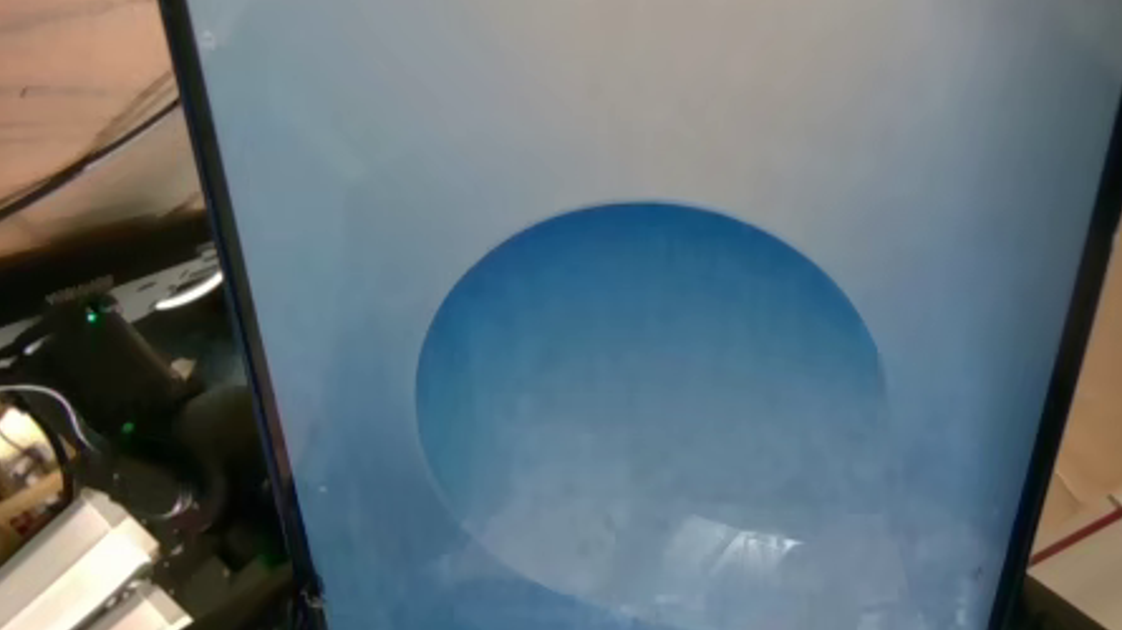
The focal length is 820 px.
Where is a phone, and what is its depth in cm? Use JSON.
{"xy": [664, 134], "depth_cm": 6.6}
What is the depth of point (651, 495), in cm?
8.1
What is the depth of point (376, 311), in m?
0.07
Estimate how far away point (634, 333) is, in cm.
7.4
